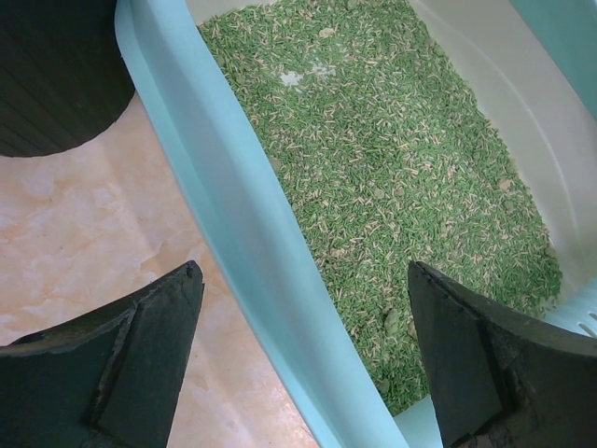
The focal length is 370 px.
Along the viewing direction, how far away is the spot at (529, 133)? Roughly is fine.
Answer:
About 36 cm from the camera.
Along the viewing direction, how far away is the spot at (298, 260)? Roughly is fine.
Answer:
About 18 cm from the camera.
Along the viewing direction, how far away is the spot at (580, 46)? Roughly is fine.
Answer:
About 28 cm from the camera.
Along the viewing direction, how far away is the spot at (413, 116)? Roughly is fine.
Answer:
About 35 cm from the camera.
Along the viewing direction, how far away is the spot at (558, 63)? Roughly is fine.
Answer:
About 31 cm from the camera.
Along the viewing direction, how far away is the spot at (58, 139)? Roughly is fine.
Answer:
About 30 cm from the camera.
